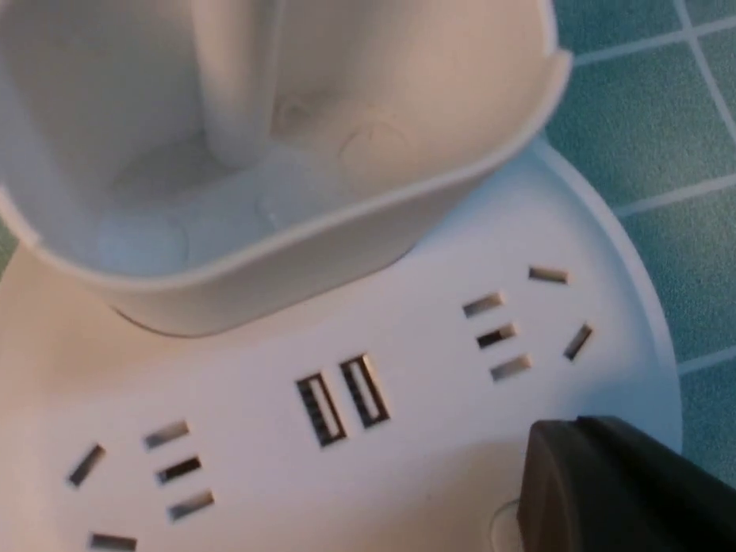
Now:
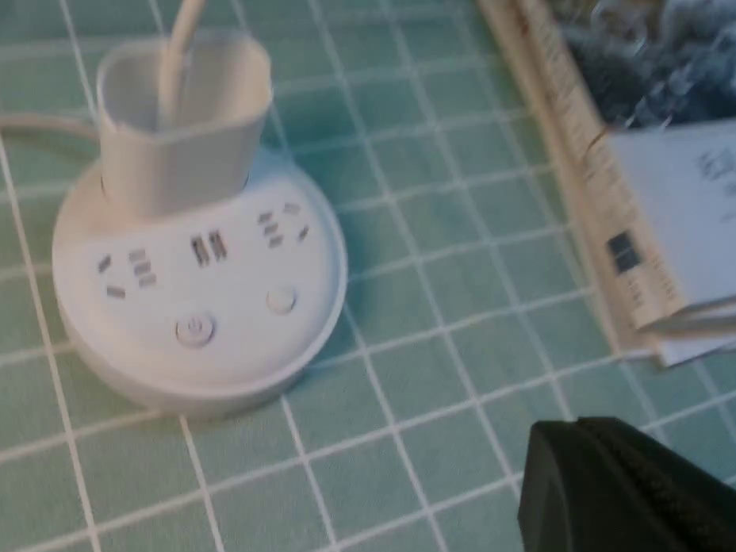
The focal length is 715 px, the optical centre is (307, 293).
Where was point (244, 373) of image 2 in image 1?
out of view
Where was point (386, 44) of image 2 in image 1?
out of view
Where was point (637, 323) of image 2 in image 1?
out of view
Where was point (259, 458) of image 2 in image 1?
out of view
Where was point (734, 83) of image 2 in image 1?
out of view
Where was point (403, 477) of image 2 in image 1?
out of view
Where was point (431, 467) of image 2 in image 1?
out of view
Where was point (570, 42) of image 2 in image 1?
out of view
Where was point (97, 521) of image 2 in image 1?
out of view
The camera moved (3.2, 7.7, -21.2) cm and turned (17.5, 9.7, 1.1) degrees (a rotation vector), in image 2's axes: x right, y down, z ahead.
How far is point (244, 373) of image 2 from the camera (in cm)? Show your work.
Match in image 1: out of view, so can't triangulate
Depth by eye ≈ 29.4 cm
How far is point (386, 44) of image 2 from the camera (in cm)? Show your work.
Match in image 1: out of view, so can't triangulate
Depth by eye ≈ 41.1 cm
